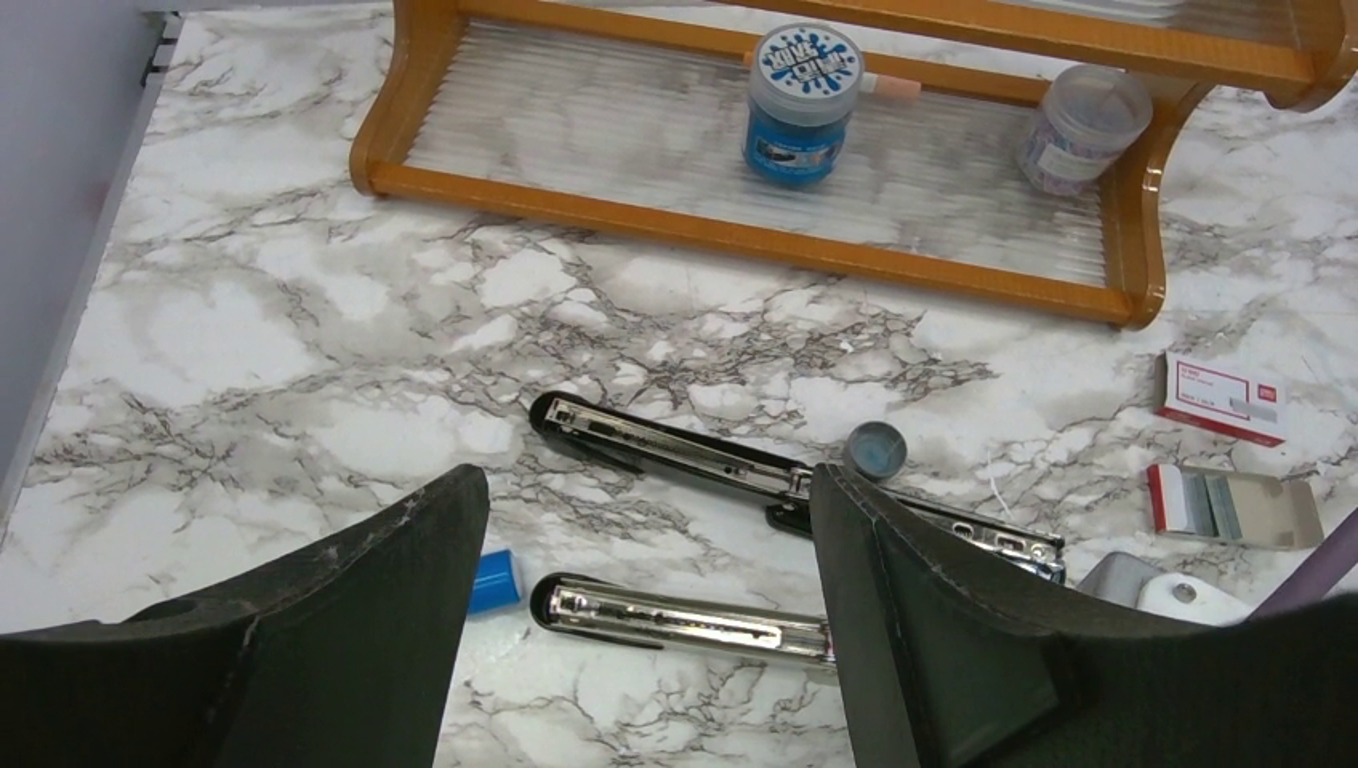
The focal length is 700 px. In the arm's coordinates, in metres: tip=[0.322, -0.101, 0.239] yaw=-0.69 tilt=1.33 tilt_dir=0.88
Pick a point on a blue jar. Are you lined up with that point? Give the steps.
Blue jar: at (807, 60)
Going straight down, the gripper lands at: (651, 619)
Error right in the image ~ 0.084 m
Error up in the image ~ 0.297 m
Image right, in the arm's axes = (cos(yaw), sin(yaw)) = (cos(-0.69), sin(-0.69)) = (0.771, -0.637)
Image up, in the arm's axes = (-sin(yaw), cos(yaw)) = (0.637, 0.771)
Move = error right * image right + error up * image up = 0.084 * (0.771, -0.637) + 0.297 * (0.637, 0.771) = (0.254, 0.175) m
New position = tip + move = (0.322, -0.101) + (0.254, 0.175) = (0.576, 0.074) m
Length of the move = sqrt(0.254**2 + 0.175**2) = 0.308 m
Lined up (within 0.02 m)? 0.308 >= 0.02, so no
